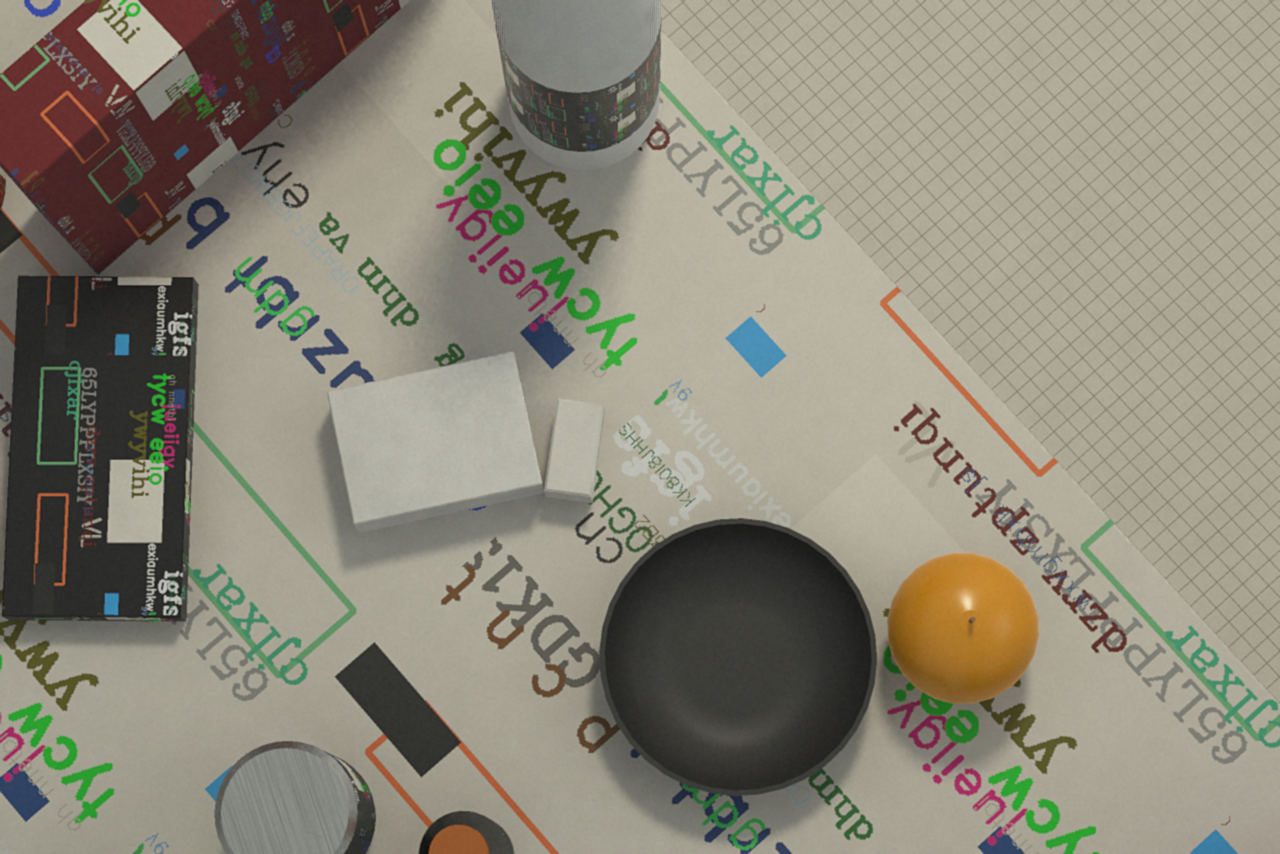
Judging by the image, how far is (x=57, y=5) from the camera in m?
1.609

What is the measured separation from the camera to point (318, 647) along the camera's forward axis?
5.068ft

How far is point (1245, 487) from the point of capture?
7.636ft

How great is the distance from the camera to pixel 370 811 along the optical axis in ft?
4.904

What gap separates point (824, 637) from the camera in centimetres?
153.7

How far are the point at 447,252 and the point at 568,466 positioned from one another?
0.149 metres

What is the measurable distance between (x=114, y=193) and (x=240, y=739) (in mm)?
311

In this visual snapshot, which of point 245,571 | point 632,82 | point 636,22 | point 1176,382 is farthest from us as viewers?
point 1176,382

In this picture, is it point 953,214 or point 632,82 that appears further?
point 953,214

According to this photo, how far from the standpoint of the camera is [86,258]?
1543 millimetres

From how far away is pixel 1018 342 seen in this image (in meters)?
2.349

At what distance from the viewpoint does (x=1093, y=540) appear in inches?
61.21

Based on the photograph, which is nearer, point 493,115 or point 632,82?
point 632,82

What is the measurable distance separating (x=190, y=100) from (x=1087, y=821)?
0.630m

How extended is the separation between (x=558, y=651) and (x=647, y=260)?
0.231 m

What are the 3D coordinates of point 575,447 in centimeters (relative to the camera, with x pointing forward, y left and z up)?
(153.8, 3.6, -1.1)

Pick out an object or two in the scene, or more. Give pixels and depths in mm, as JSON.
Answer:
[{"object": "can", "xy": [294, 803], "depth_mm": 1421}, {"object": "box", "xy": [101, 449], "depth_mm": 1543}]

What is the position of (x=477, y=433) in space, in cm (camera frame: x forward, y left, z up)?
(153.0, 9.0, -0.4)
